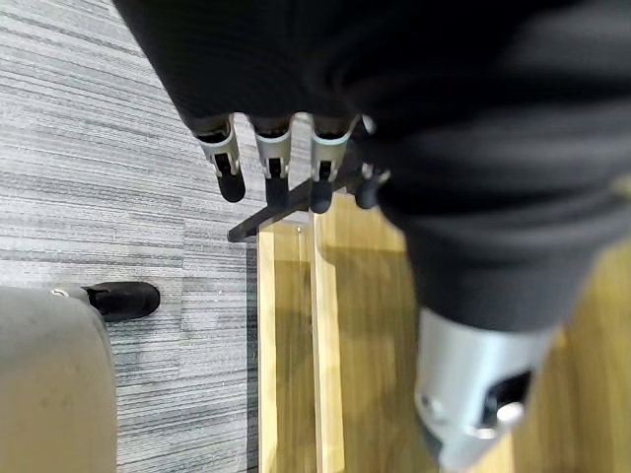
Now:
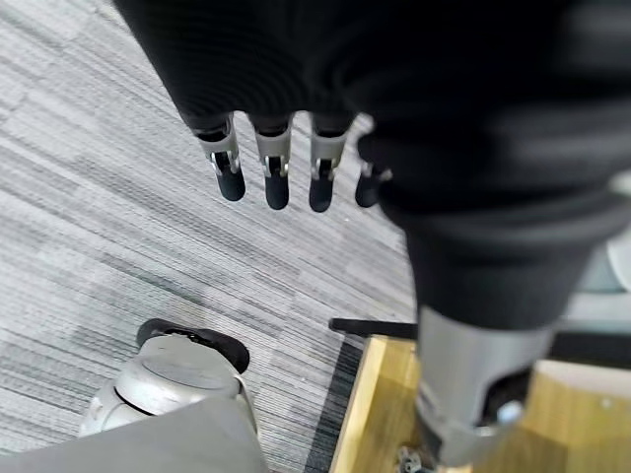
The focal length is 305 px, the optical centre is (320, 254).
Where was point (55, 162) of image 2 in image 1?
out of view
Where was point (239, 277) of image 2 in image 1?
[116, 224]
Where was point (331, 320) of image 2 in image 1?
[228, 233]
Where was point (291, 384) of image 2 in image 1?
[210, 300]
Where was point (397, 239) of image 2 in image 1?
hidden
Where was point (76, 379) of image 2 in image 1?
out of view
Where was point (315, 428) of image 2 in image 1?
[245, 326]
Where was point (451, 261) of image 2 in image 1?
on the gripper
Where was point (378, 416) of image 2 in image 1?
[286, 294]
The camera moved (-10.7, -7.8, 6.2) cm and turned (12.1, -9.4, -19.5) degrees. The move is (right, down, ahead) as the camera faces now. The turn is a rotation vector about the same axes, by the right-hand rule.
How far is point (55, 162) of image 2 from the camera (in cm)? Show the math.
Same point in image 1: out of view, so can't triangulate
Depth by eye ≈ 46.0 cm
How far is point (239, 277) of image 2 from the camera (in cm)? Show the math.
Same point in image 1: (116, 224)
Lens distortion: small
Corrected for the turn = (116, 224) rotated by (-12.1, 9.4, 19.5) degrees = (193, 235)
Disparity in x = 193 - 239 = -46 px
Pixels from centre = 193 - 320 = -127 px
Depth = (focal length * move right - pixels from centre * move ahead) / disparity = (305 * (-10.7) - (-127) * 6.2) / (-46) = (-3263.5 - (-787.4)) / (-46) = -2476.1 / (-46) = 53.8 cm
